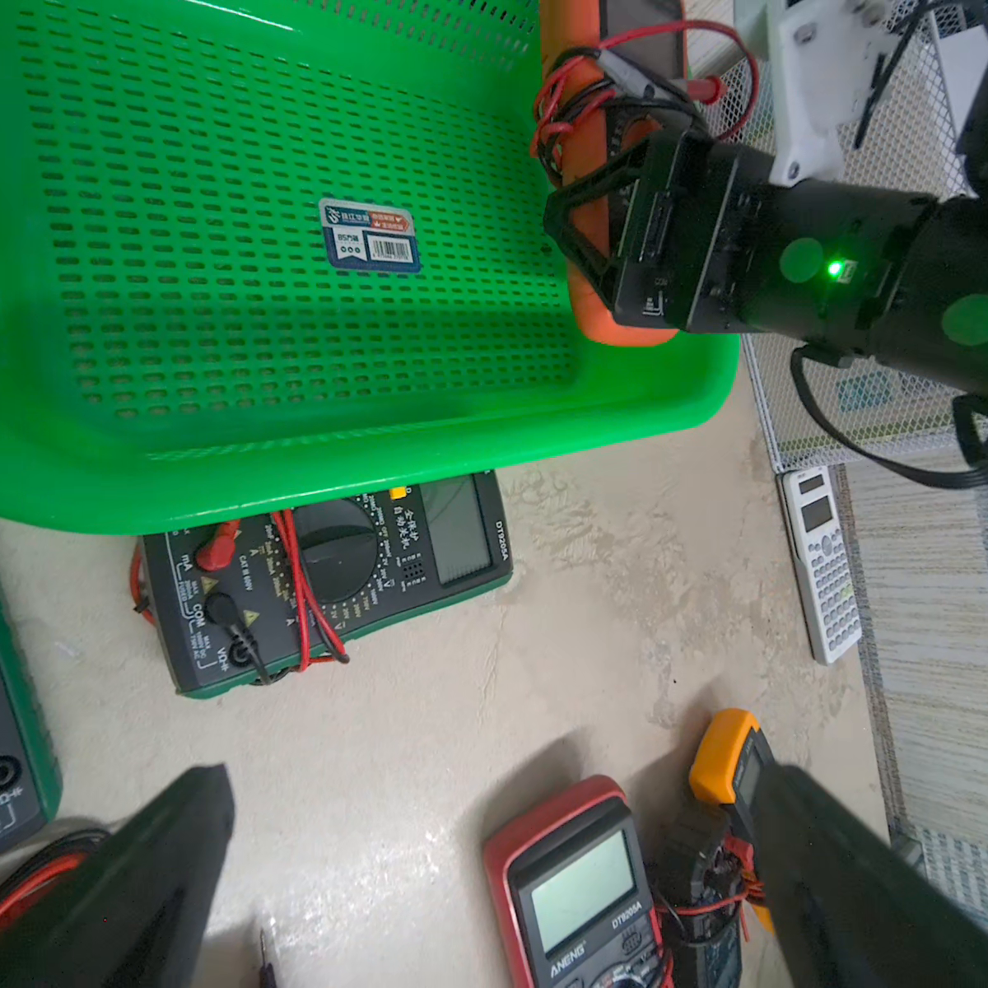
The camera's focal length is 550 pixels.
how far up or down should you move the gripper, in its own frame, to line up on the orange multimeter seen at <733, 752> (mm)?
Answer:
It's 236 mm down in the gripper's frame.
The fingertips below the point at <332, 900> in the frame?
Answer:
No.
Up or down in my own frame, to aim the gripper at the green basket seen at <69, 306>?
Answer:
It's up.
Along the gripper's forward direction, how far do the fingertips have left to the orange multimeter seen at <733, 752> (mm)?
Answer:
It's 193 mm.
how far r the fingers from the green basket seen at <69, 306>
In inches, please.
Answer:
It's 9.1 in.
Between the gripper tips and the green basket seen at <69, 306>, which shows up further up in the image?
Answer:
In the image, the green basket seen at <69, 306> appears further up.
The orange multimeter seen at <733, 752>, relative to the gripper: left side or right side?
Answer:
The orange multimeter seen at <733, 752>? right.
